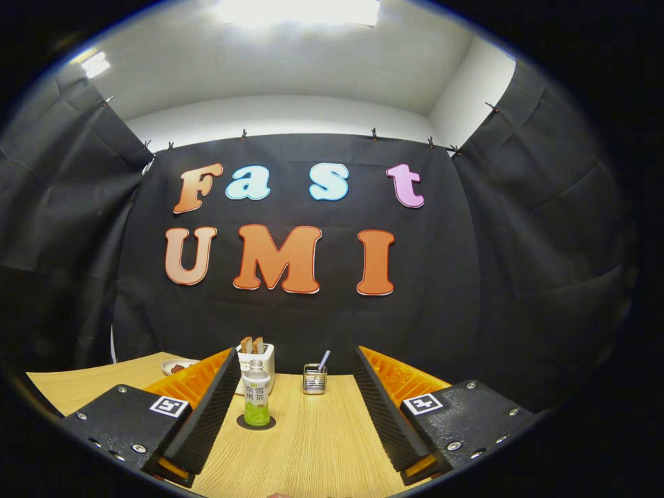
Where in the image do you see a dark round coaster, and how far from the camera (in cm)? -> (271, 423), 33 cm
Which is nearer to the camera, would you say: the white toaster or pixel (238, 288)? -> The white toaster
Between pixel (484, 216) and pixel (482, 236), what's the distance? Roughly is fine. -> 12 cm
